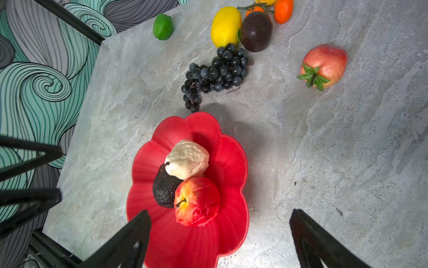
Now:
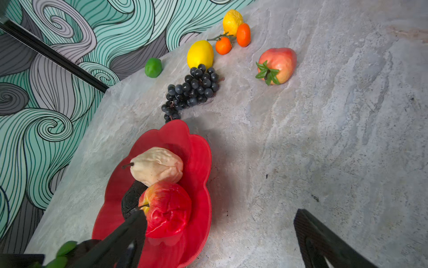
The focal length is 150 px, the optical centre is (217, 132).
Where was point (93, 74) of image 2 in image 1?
[84, 19]
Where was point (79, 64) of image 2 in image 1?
[65, 6]
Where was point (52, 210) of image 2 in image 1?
[69, 171]
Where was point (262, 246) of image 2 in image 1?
[286, 241]
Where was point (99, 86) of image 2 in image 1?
[93, 36]
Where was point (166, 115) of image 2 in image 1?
[186, 96]
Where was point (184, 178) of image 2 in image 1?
[210, 168]
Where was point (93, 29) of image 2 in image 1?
out of view
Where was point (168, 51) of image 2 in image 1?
[177, 3]
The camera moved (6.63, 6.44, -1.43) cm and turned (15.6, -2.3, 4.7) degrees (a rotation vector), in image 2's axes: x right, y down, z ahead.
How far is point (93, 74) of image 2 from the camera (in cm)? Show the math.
Match in image 1: (84, 19)
Lens distortion: small, but non-square pixels can throw off triangulation
Depth by eye ≈ 72.8 cm
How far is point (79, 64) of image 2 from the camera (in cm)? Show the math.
Match in image 1: (65, 6)
Lens distortion: small, but non-square pixels can throw off triangulation
Depth by eye ≈ 68.8 cm
